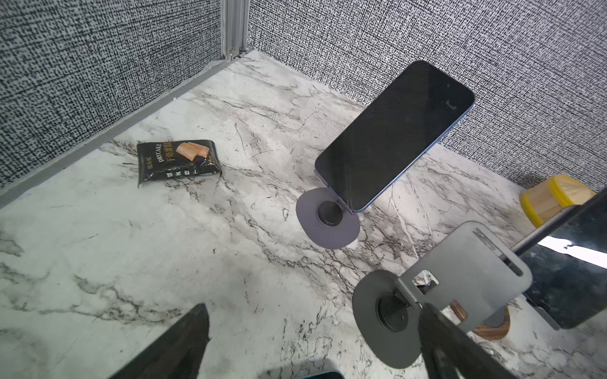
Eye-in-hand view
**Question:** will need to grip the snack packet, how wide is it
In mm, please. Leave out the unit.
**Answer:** 41

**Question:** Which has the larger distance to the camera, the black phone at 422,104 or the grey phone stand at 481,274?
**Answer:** black phone

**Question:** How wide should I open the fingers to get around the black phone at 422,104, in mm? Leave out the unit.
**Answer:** 68

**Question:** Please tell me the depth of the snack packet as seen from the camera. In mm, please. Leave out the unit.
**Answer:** 218

